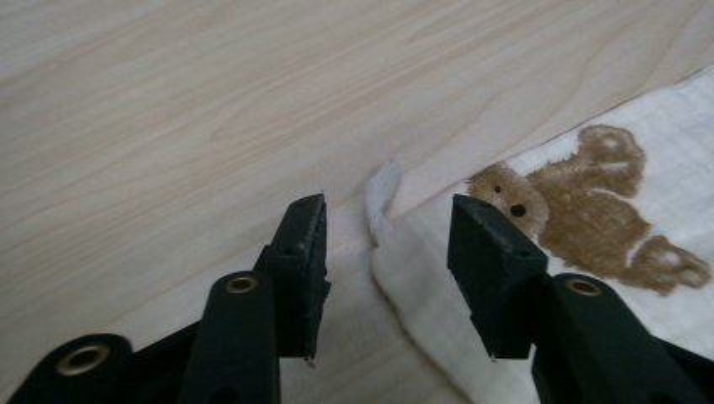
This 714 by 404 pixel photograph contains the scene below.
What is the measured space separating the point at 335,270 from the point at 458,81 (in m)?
0.098

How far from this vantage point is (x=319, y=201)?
0.097 m

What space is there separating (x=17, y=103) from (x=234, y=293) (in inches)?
6.81

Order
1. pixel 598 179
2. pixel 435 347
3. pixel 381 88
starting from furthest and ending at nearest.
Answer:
pixel 381 88 > pixel 598 179 > pixel 435 347

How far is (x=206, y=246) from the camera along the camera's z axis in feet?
0.423

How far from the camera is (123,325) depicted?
118 millimetres

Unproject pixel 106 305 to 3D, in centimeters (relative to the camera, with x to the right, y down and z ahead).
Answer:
(-8.4, 3.5, 12.1)

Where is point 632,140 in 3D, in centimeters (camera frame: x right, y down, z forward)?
(10.8, -2.4, 14.2)

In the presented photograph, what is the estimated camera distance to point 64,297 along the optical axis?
123mm

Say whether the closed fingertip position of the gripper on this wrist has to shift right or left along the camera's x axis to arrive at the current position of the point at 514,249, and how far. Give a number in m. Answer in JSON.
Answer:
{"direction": "right", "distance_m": 0.021}

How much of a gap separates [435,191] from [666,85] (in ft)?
0.373

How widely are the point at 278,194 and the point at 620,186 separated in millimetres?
126

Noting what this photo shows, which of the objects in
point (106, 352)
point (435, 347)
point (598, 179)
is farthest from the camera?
point (598, 179)

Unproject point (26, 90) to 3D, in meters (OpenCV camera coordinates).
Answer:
(-0.151, -0.051, 0.166)

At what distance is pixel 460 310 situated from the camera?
0.116 meters

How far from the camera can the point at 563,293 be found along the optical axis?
0.065m

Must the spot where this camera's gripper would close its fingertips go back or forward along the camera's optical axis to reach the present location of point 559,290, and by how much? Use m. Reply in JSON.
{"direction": "back", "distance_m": 0.048}

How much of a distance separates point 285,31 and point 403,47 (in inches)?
2.28

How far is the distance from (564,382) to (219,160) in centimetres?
13.1

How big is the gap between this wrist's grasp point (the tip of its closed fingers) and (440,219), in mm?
26

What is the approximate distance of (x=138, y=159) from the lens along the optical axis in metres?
0.147

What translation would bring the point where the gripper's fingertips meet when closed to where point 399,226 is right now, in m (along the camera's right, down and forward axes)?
(0.006, 0.001, 0.016)

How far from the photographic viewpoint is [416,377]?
0.108 meters

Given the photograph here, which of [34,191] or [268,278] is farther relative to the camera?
[34,191]

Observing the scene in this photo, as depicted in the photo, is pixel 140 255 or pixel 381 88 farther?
pixel 381 88

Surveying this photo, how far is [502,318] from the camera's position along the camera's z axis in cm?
7.3

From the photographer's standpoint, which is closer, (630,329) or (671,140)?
(630,329)
